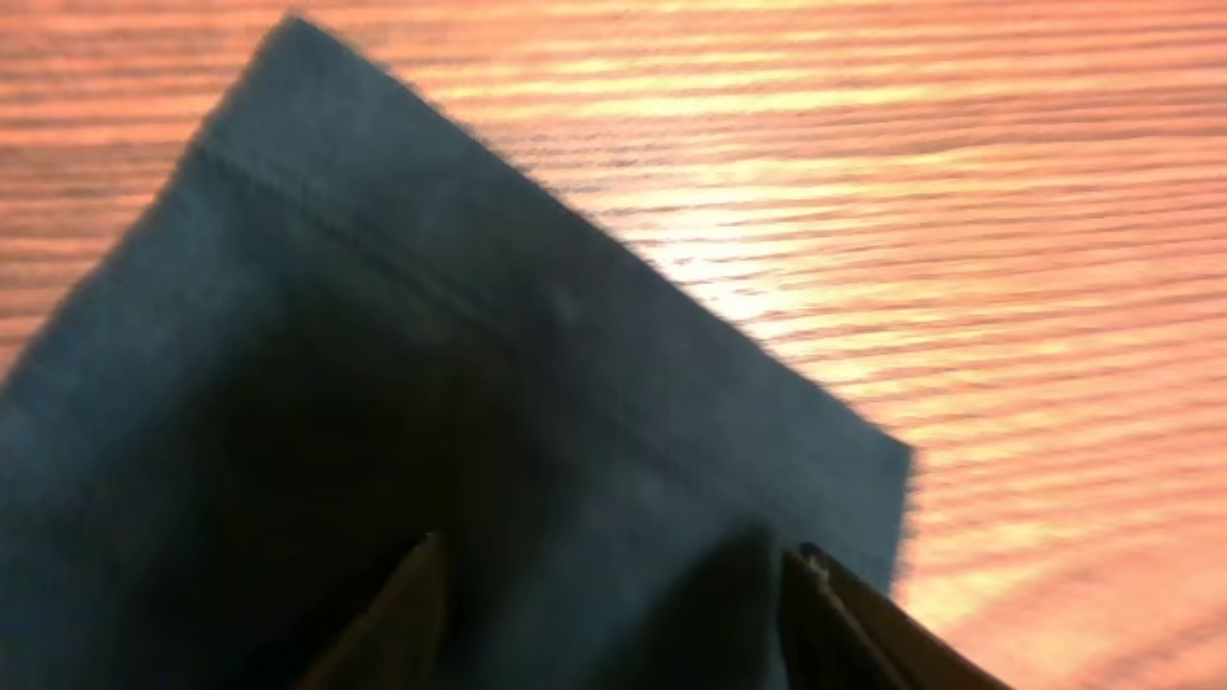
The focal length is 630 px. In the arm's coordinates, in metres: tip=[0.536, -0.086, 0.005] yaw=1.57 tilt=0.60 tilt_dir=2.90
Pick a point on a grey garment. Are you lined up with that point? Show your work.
Grey garment: at (365, 357)
Spot straight below the gripper: (601, 555)
Gap right in the picture ~ -0.039 m
Gap up in the picture ~ 0.031 m
Picture right, in the arm's axes = (cos(yaw), sin(yaw)) = (cos(1.57), sin(1.57)) = (0.001, 1.000)
Picture up, in the arm's axes = (-sin(yaw), cos(yaw)) = (-1.000, 0.001)
Move = gap right * picture right + gap up * picture up = -0.039 * (0.001, 1.000) + 0.031 * (-1.000, 0.001) = (-0.031, -0.039) m
Target = tip + move = (0.536, -0.086) + (-0.031, -0.039) = (0.505, -0.125) m
Distance to move = sqrt((-0.031)**2 + (-0.039)**2) = 0.050 m
Lined up (within 0.02 m)? 0.050 >= 0.02, so no
